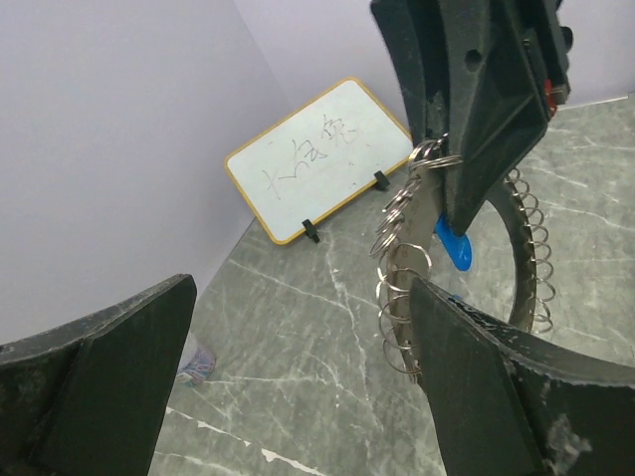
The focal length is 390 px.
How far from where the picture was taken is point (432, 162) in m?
0.188

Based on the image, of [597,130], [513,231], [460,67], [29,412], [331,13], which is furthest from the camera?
[331,13]

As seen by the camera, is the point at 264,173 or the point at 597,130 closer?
the point at 597,130

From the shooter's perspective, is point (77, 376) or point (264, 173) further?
point (264, 173)

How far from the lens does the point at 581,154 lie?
0.524m

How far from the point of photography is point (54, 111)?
0.536 metres

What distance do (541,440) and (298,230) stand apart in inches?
23.59

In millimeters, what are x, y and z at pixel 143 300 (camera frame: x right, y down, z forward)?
(-51, 18, 115)

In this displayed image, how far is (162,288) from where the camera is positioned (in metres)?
0.126

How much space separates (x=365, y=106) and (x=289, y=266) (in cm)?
32.5

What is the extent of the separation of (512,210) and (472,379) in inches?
6.87

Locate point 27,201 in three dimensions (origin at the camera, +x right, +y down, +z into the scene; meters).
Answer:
(-0.386, -0.048, 0.512)

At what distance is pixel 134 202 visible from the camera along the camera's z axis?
63.2 centimetres

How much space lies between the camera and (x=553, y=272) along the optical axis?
421 millimetres

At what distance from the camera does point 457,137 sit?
185 millimetres

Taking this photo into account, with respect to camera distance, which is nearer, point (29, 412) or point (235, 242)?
point (29, 412)

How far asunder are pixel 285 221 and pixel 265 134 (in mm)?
181

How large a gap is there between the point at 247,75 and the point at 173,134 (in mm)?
229

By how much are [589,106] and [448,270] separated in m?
0.358

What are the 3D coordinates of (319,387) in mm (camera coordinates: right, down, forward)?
(3, 176, 455)

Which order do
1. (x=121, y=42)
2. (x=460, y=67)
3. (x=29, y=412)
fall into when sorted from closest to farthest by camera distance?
(x=29, y=412)
(x=460, y=67)
(x=121, y=42)

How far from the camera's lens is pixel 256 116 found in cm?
83.4

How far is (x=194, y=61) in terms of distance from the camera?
2.335 ft
